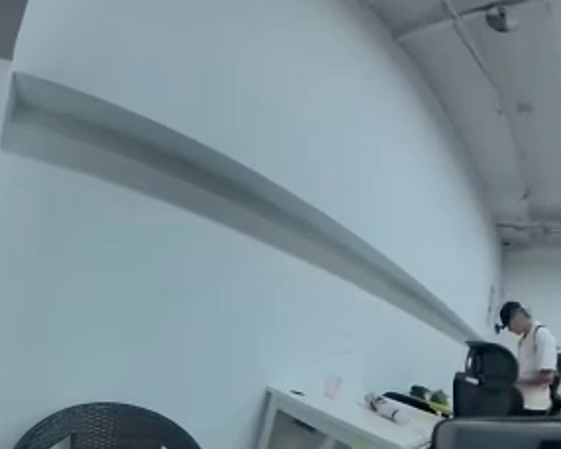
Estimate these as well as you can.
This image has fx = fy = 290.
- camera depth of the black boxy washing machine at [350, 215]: black boxy washing machine not visible
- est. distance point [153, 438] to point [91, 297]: 475 mm
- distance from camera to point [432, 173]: 2186 mm
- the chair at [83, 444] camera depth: 537 mm
